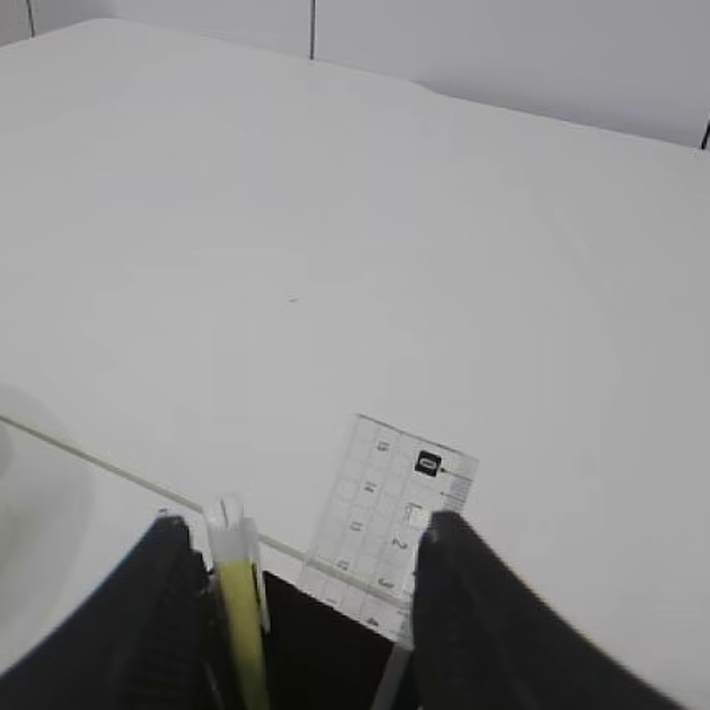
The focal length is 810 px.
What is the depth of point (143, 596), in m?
0.091
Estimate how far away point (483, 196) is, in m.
0.627
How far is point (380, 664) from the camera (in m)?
0.190
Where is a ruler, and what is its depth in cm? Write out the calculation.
Pixel: (400, 476)
Endpoints: (351, 615), (419, 437)
Size in the image = sqrt((419 - 351)^2 + (615 - 437)^2) = 191 px
Real size: about 4.6 cm
Depth = focal length * real size / size in the image = 810 * 4.6 / 191 = 19.5 cm
